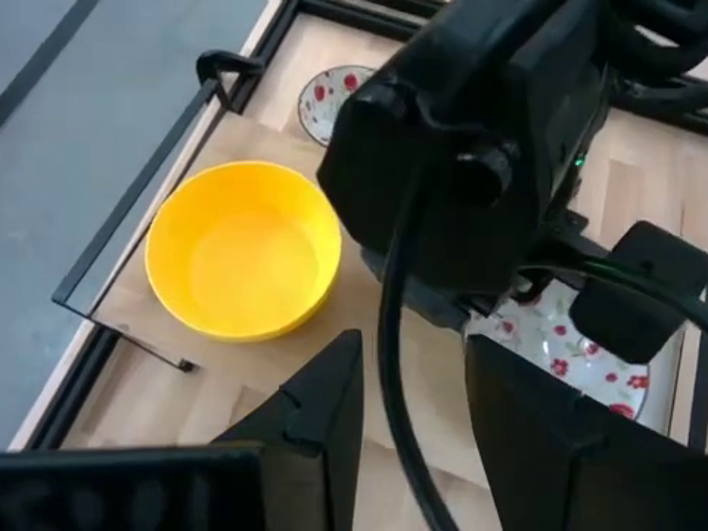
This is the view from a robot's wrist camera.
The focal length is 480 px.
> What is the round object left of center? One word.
Bowl
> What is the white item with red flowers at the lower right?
A floral plate
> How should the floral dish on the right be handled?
Grip it gently by the rim and keep it level, since it may be breakable.
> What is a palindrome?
A palindrome is a word or phrase that reads the same forwards and backwards.
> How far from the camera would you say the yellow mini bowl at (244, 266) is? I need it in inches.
14.2 inches.
